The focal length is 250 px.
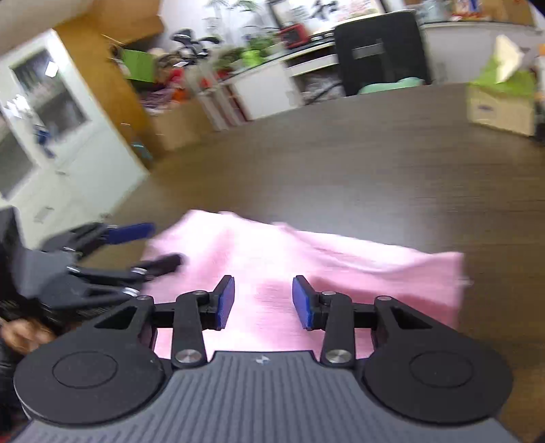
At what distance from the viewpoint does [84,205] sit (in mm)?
1103

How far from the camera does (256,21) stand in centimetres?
155.9

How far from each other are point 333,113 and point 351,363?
1.401 feet

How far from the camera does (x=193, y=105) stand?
173.0cm

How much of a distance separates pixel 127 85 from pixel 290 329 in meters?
2.22

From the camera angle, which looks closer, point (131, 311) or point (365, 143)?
point (131, 311)

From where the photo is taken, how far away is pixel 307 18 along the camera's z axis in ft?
4.75

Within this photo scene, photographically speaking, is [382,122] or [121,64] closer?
[382,122]

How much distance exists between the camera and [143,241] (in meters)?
0.36

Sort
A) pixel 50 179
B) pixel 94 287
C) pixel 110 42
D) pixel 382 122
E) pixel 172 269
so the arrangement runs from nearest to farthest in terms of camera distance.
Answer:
pixel 94 287
pixel 172 269
pixel 382 122
pixel 50 179
pixel 110 42

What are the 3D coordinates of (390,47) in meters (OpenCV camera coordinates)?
(0.481, -0.678, 0.713)

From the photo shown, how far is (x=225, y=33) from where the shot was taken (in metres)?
1.64

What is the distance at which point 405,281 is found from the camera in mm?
142

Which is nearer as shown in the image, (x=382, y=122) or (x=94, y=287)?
(x=94, y=287)

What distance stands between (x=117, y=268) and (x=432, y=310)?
393 millimetres

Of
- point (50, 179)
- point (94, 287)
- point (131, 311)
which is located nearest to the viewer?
point (131, 311)

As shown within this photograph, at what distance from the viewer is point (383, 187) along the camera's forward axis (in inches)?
8.60

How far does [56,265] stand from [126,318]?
17.2 centimetres

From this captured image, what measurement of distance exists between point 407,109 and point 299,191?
226mm

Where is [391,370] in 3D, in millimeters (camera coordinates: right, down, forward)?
(30, 35, 48)

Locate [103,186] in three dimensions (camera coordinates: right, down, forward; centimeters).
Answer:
(-89.2, -20.9, 119.5)

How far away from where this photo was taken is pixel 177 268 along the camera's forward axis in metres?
0.21

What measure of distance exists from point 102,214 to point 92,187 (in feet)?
0.53
